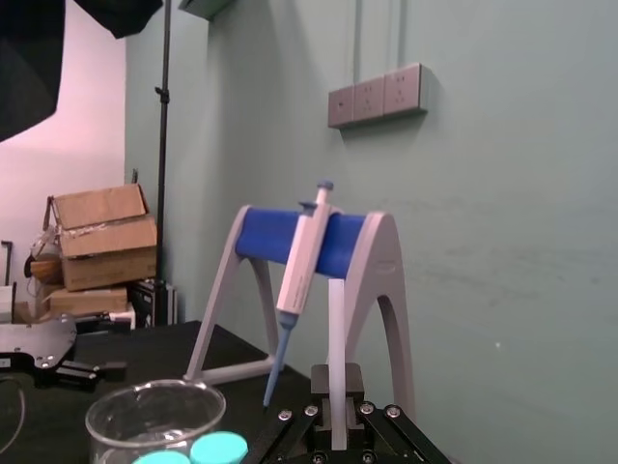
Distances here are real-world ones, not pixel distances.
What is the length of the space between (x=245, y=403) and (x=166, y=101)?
3.084 feet

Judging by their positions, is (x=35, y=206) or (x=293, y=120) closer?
(x=293, y=120)

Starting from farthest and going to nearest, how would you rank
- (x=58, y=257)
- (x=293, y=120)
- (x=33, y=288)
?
(x=33, y=288) > (x=58, y=257) > (x=293, y=120)

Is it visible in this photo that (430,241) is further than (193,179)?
No

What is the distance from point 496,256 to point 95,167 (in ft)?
8.26

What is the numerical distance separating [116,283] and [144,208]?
381mm

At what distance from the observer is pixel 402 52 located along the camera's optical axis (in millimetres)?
807

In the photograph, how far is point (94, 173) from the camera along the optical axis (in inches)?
95.72

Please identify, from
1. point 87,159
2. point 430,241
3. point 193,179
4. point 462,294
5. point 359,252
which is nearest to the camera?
point 359,252

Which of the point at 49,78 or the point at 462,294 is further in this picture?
the point at 49,78

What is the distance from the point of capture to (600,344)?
54.4 centimetres

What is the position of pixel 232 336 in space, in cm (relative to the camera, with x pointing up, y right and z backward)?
(-20.8, -17.0, -80.0)

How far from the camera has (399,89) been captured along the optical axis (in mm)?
765

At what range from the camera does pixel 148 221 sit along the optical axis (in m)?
1.82

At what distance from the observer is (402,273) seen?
1.257 feet

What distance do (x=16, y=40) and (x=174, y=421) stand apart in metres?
1.27

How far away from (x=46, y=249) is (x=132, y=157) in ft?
2.45

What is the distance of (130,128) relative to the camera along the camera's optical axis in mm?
2401

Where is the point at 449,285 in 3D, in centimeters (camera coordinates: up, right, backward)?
(-9.1, 26.1, -72.6)

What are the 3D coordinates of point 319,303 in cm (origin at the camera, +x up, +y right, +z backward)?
(-17.2, 1.7, -101.0)

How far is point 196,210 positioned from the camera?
1633 mm

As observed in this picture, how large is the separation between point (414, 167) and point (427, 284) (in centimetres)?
24.1

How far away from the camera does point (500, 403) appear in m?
0.65
